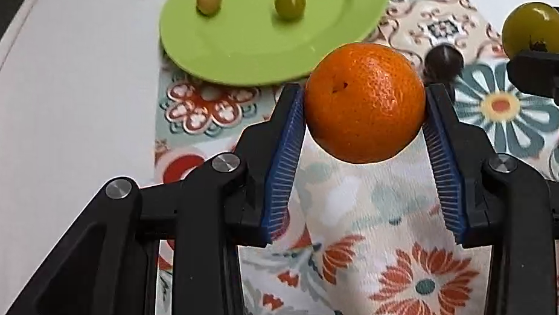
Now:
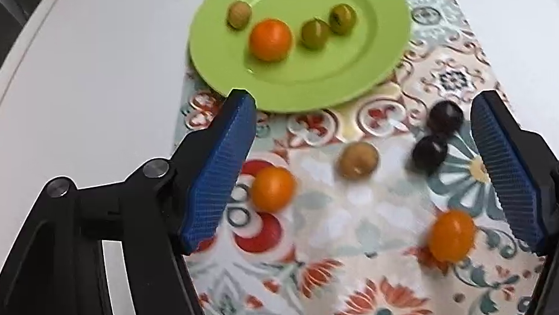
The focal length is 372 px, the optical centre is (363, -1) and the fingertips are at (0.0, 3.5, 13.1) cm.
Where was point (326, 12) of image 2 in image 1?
out of view
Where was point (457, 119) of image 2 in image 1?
[457, 62]
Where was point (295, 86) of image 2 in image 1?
[277, 58]
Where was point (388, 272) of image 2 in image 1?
[419, 238]
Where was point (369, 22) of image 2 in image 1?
out of view
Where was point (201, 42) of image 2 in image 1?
[173, 34]
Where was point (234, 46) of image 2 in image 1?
[208, 31]
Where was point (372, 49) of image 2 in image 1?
[352, 12]
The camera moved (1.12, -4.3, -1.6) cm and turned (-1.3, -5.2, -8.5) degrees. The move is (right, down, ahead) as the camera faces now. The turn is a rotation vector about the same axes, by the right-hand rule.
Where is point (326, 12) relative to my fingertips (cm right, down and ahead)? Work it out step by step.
In image 1: out of view, so can't triangulate
Depth by eye: about 39.1 cm
Right of the camera = (x - centre x) * depth / focal length = (326 - 363) * 39.1 / 372 = -3.9 cm
Down from the camera = (y - centre y) * depth / focal length = (12 - (-1)) * 39.1 / 372 = 1.4 cm
From the fingertips = (right, down, depth) - fingertips = (-3.9, 1.4, 39.1) - (0.0, 3.5, 13.1) = (-3.9, -2.1, 26.0) cm
Would the fingertips close on that exact spot? no
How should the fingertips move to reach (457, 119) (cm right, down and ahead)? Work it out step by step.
In image 1: (457, 62)
Lens distortion: too large to triangulate
Depth by eye: about 27.4 cm
Right of the camera: about 7.4 cm
Down from the camera: about 9.4 cm
From the fingertips = (right, down, depth) - fingertips = (7.4, 9.4, 27.4) - (0.0, 3.5, 13.1) = (7.4, 5.9, 14.3) cm
Would the fingertips close on that exact spot? no
